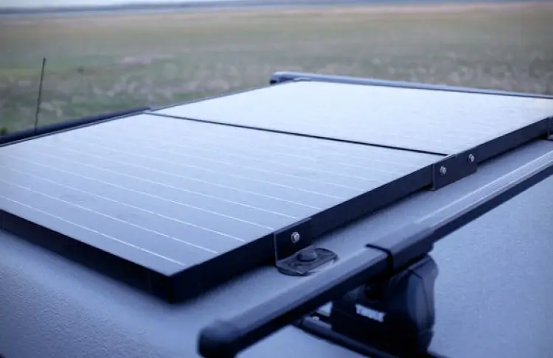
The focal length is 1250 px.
**Question:** Tell me the distance from the viewpoint to the black plastic mount at (299, 250).
A) 105 centimeters
B) 163 centimeters
C) 68 centimeters
D) 44 centimeters
**Answer:** B

**Question:** Which is at a greater distance from the camera, the metal mounting bracket at (453, 169) or the spot at pixel (322, 294)?
A) the metal mounting bracket at (453, 169)
B) the spot at pixel (322, 294)
**Answer:** A

**Question:** What distance is the spot at pixel (461, 174) from the camera at?
A) 97 centimeters
B) 192 centimeters
C) 69 centimeters
D) 136 centimeters
**Answer:** B

**Question:** Tell me how far into the scene the spot at pixel (21, 269) sits, measured from the camera.
A) 75 centimeters
B) 163 centimeters
**Answer:** B

**Question:** Give the 3D distance separating the metal mounting bracket at (453, 169) and the black plastic mount at (299, 250).
A) 38 centimeters
B) 23 centimeters
C) 62 centimeters
D) 14 centimeters
**Answer:** A

